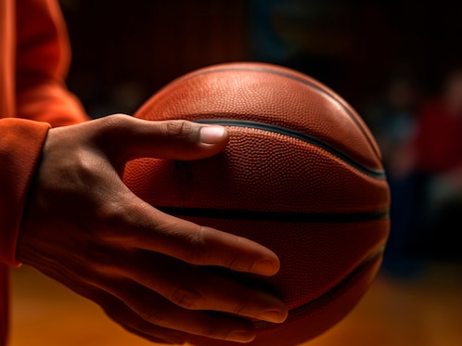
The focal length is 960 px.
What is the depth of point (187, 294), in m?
0.700
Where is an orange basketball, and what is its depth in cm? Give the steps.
Location: (276, 187)
Endpoints: (204, 68), (349, 310)
Size in pixels = sqrt((349 - 204)**2 + (310 - 68)**2) = 282 px
Physical size ~ 23.0 cm
Distance from the camera = focal length * physical size / size in pixels = 960 * 23.0 / 282 = 78.3 cm
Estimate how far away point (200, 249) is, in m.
0.684
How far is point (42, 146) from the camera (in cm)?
69.8
